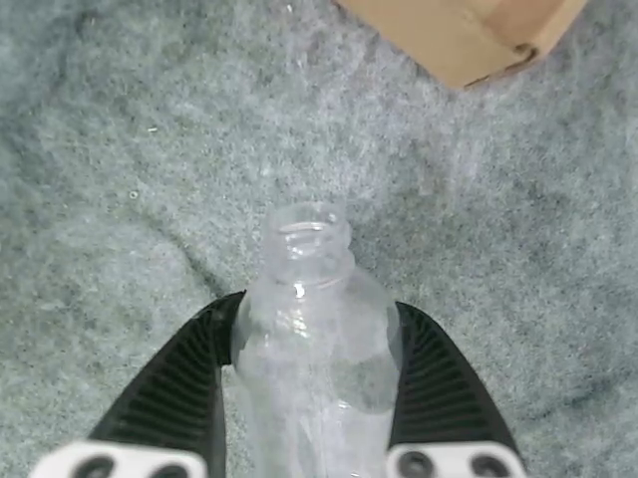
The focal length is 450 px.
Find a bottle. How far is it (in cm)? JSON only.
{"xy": [315, 351], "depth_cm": 11.6}
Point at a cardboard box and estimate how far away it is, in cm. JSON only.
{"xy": [469, 42], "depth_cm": 11.7}
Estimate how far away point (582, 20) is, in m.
0.16
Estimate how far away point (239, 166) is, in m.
0.16
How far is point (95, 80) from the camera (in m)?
0.15
